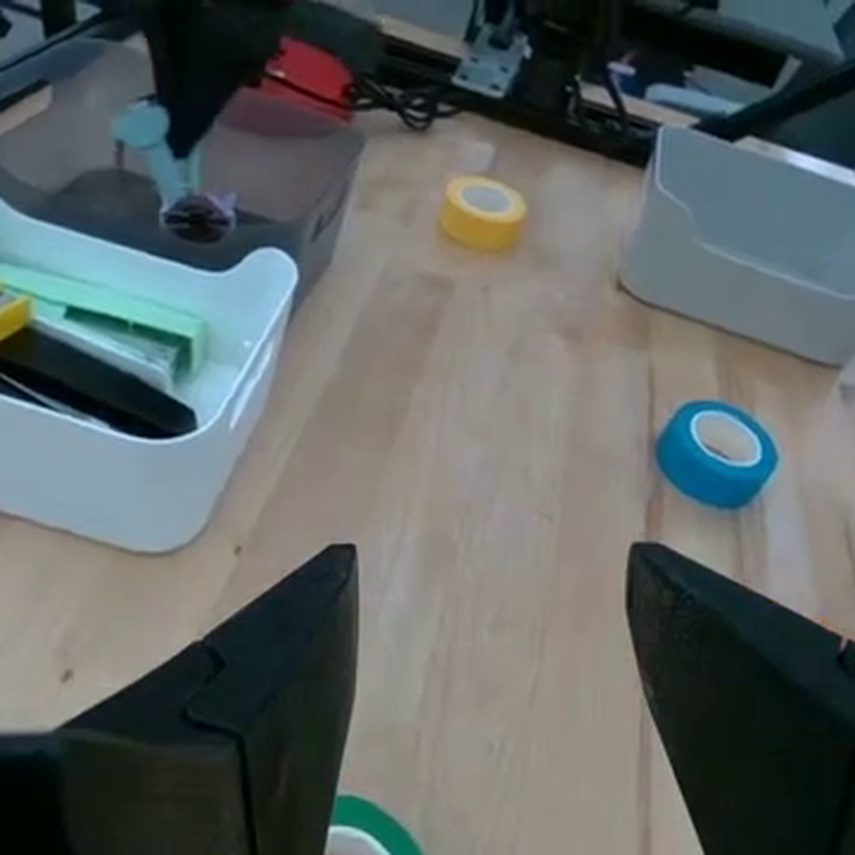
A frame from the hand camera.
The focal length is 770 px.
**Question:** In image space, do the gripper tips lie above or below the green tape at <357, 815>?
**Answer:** above

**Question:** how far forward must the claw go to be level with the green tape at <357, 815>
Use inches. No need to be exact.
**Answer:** 4

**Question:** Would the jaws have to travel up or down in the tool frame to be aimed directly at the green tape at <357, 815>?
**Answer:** down

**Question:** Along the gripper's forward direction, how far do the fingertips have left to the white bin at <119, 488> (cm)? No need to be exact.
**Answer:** 17

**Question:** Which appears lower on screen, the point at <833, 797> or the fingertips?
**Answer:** the point at <833, 797>

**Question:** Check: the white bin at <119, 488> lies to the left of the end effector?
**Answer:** yes

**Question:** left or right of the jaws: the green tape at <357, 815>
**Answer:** left

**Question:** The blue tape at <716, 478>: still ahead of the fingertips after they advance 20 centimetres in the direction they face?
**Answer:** yes

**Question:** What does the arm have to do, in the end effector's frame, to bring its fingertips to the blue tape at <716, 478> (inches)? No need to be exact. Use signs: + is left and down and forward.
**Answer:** -6, 4, 11

